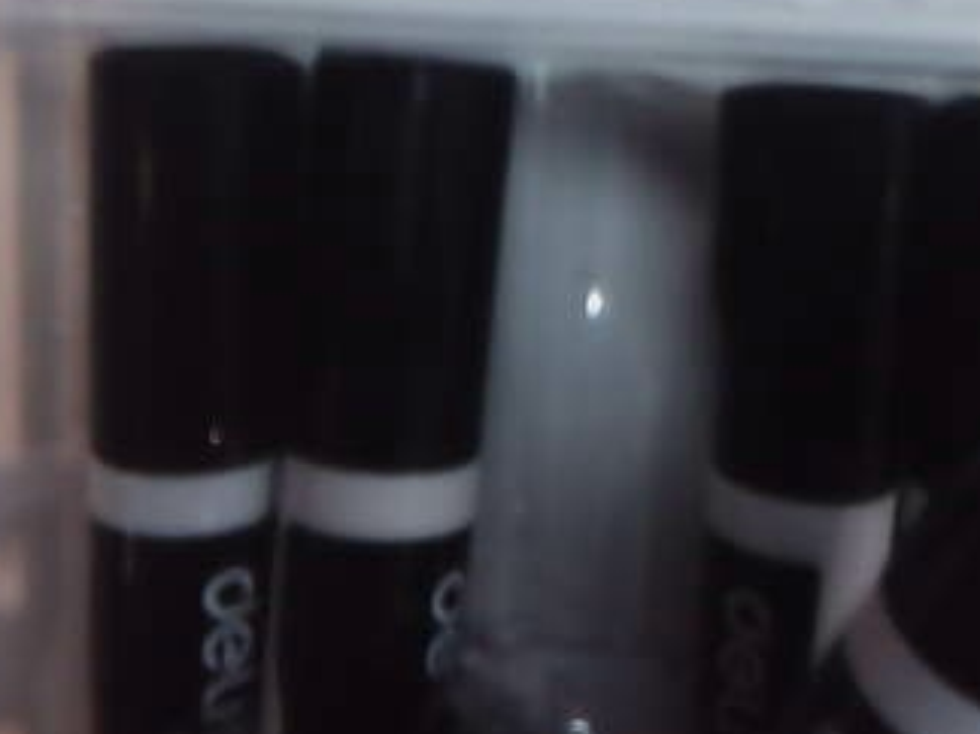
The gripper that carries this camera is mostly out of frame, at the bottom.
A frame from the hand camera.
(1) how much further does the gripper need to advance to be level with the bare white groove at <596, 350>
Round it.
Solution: 3 centimeters
